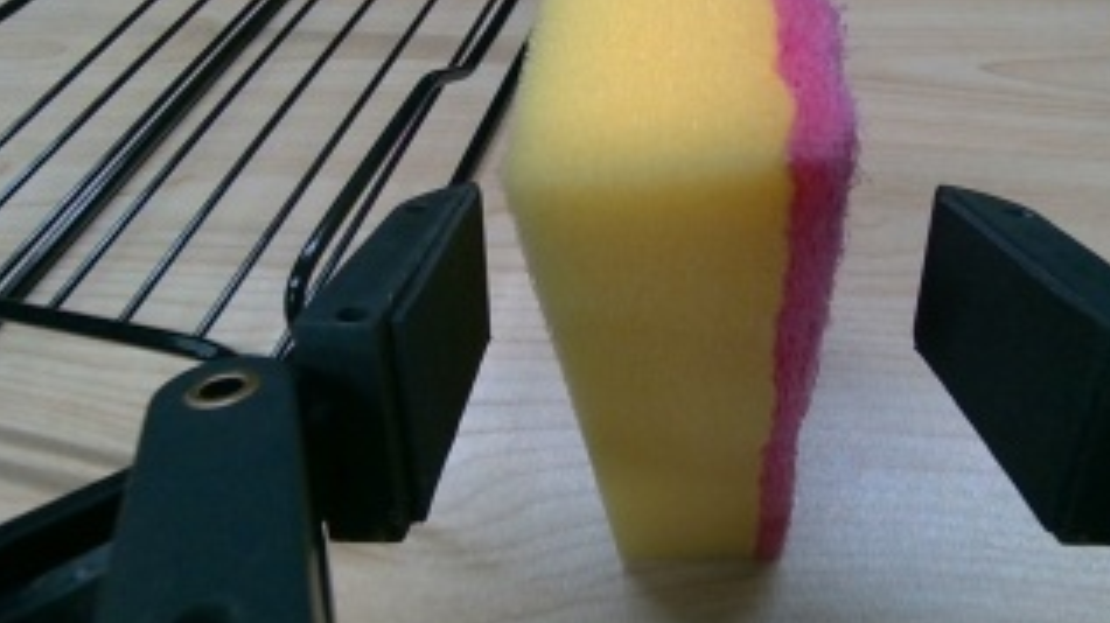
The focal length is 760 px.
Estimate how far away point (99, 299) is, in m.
0.20
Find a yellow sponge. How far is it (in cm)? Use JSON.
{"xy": [656, 183], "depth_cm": 6.2}
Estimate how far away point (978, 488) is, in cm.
14.7
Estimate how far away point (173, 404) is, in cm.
6.3
